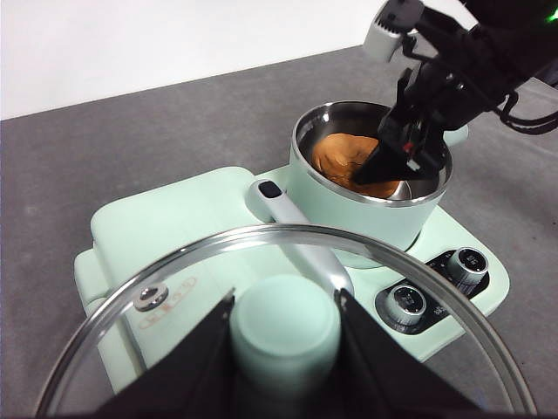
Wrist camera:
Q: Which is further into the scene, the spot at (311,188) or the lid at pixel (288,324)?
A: the spot at (311,188)
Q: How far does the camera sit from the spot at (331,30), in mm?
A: approx. 806 millimetres
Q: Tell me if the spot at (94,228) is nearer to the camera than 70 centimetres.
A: yes
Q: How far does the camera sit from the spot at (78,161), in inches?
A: approx. 20.8 inches
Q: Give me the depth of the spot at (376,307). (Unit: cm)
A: approx. 35.6 centimetres
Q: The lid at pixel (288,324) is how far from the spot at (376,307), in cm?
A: approx. 27.2 centimetres
